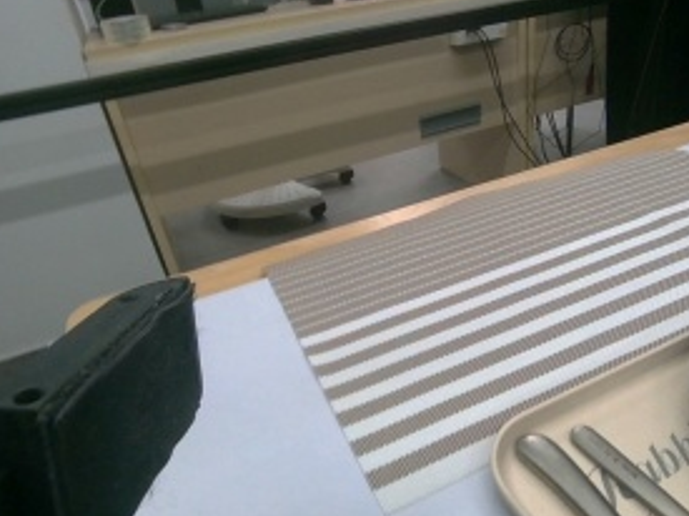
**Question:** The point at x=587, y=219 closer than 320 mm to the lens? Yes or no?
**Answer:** No.

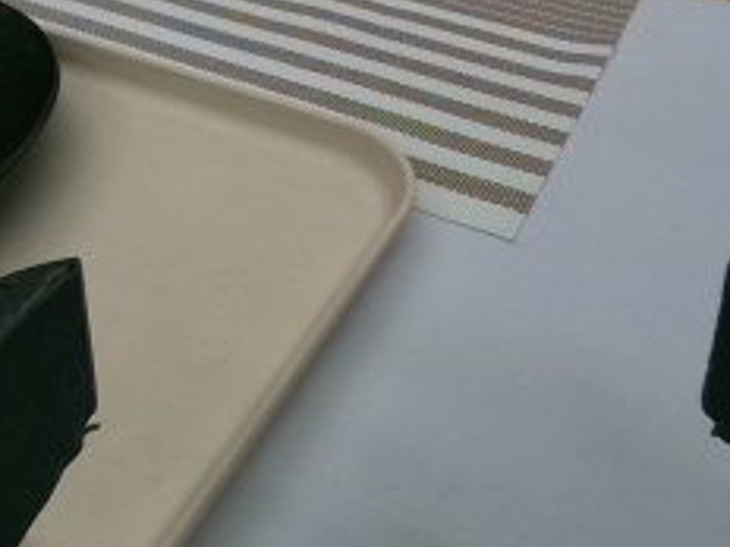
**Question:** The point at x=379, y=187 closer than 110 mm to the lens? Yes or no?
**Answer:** No.

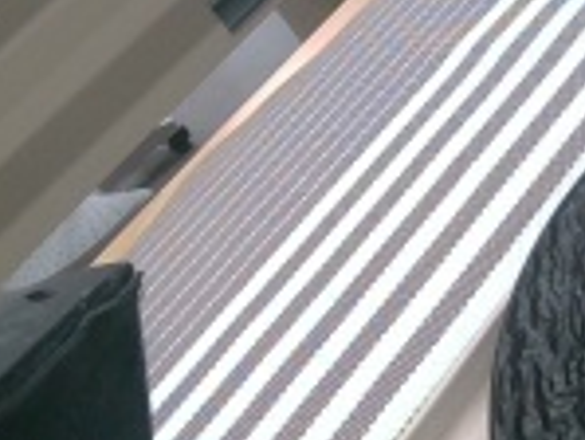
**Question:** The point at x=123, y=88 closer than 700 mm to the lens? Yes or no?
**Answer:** No.

